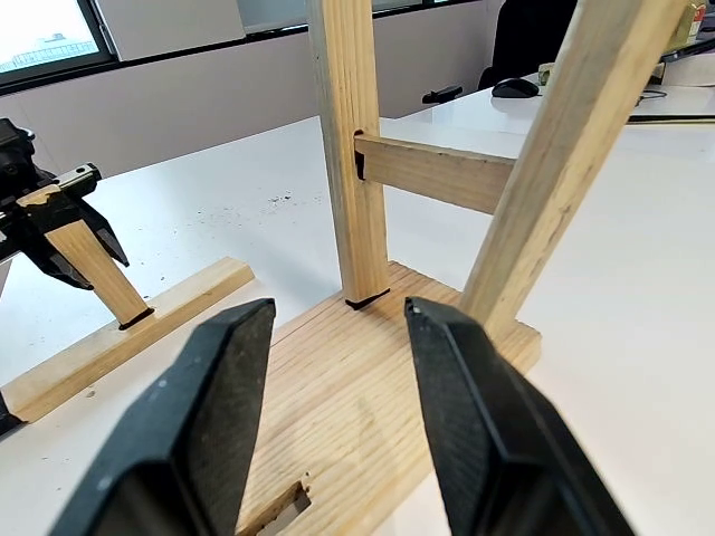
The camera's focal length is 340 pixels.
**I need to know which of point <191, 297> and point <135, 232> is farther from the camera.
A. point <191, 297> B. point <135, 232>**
B

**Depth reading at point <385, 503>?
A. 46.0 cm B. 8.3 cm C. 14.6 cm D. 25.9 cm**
C

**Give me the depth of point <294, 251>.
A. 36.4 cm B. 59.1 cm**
A

